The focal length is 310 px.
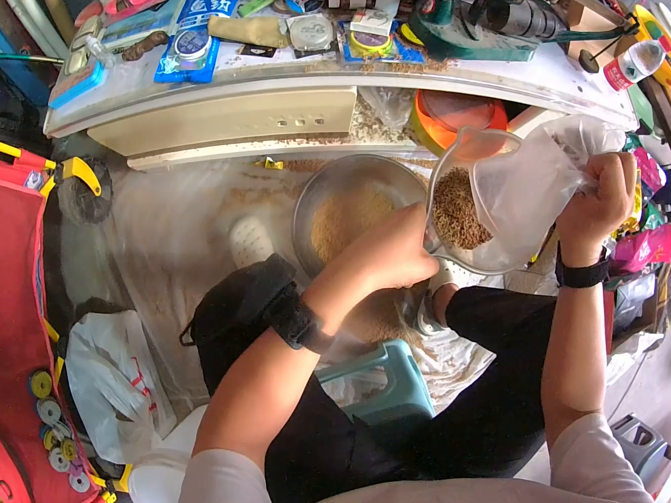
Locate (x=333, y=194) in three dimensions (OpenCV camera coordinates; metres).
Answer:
(-0.005, -0.142, 0.771)

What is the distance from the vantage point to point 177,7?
365mm

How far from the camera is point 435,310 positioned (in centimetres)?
71.9

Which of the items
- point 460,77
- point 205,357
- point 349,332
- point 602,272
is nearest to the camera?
point 602,272

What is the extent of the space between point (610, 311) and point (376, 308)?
729mm

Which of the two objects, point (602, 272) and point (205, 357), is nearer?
point (602, 272)

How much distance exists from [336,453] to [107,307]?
0.823 m

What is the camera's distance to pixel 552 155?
218mm

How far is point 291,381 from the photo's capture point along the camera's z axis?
0.856 feet

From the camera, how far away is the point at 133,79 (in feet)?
1.199

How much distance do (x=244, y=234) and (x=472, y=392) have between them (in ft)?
2.014

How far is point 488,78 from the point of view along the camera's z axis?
396 mm

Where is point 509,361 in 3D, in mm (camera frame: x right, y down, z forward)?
(264, 168, 396)

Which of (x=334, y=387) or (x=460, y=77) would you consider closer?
(x=460, y=77)

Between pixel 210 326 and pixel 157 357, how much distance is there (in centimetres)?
62.2

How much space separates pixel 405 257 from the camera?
27.2 centimetres

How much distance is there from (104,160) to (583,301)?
1151mm

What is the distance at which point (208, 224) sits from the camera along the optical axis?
2.626ft

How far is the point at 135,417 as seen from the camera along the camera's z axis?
604 millimetres

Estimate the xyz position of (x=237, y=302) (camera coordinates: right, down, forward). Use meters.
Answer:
(-0.099, 0.052, 0.301)

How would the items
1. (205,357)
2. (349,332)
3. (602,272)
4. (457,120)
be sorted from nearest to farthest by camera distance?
(602,272) < (205,357) < (457,120) < (349,332)

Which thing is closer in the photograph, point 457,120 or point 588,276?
point 588,276

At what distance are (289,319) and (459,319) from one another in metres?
0.471
